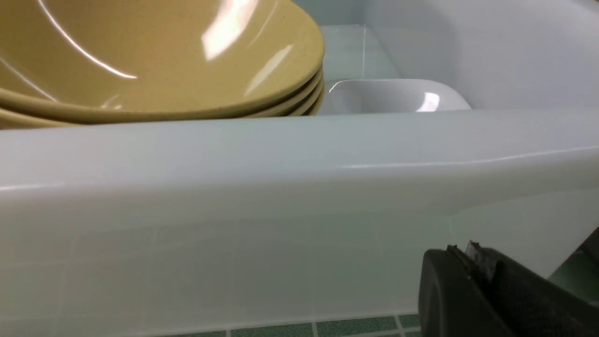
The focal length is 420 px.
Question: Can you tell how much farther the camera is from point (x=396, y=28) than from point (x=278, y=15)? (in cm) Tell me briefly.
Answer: By about 16.7 cm.

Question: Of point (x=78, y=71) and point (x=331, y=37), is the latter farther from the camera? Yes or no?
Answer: Yes.

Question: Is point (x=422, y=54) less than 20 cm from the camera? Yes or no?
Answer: No.

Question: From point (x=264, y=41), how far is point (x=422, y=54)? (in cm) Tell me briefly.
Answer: Looks like 18.3 cm.

